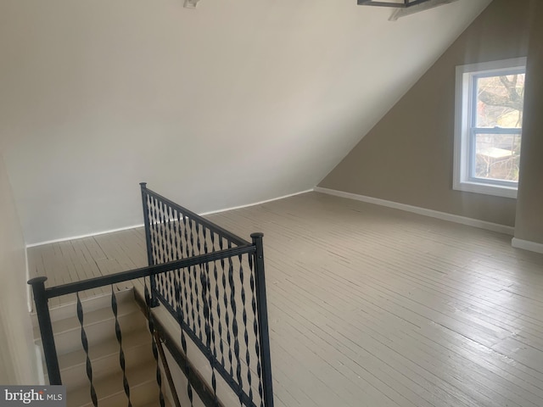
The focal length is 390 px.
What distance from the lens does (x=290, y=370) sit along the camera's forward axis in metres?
2.42

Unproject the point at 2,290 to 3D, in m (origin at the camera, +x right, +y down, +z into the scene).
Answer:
(-1.21, 0.39, 1.77)

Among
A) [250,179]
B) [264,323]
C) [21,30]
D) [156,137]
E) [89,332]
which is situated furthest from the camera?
[250,179]

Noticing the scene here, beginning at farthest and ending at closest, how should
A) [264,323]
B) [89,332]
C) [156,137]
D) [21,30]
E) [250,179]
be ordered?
[250,179]
[156,137]
[89,332]
[21,30]
[264,323]

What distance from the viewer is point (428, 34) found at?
430 cm

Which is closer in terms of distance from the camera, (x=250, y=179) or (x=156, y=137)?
(x=156, y=137)

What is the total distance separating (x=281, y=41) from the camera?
3.45 metres

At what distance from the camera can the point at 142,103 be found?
11.4 ft

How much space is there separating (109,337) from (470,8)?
16.0ft

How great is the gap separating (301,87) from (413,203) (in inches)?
96.4

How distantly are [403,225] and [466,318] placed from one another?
228cm

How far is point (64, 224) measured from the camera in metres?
4.80

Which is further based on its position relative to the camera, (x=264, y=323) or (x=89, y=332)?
(x=89, y=332)

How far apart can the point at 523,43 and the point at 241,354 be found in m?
4.04

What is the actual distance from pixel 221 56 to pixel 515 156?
3347 mm

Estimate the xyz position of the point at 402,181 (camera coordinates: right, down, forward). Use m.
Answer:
(1.86, -0.32, 5.60)

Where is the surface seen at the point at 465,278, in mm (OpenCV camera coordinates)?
(1693, 656, 3443)

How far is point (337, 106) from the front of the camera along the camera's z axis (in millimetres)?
4934

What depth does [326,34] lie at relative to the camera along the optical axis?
360cm

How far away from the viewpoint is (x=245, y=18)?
10.00 feet

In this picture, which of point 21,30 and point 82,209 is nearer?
point 21,30

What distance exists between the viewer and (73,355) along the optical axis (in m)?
3.32

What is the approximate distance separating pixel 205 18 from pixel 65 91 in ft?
3.97
